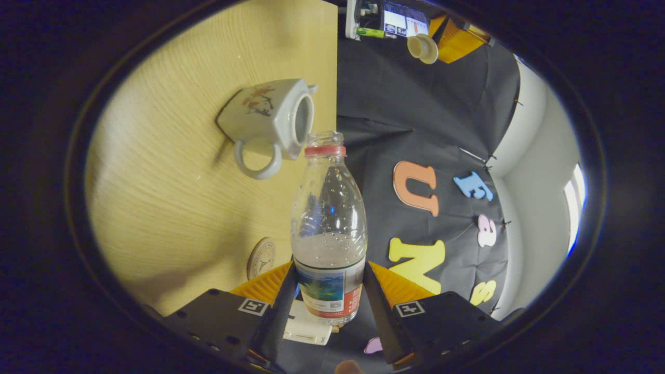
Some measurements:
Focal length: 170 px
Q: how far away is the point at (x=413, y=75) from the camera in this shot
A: 69.5 centimeters
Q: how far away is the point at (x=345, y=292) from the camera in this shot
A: 10.9 centimeters
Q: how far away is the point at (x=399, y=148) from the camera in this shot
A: 90.0 centimeters
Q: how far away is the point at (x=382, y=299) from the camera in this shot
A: 7.8 centimeters
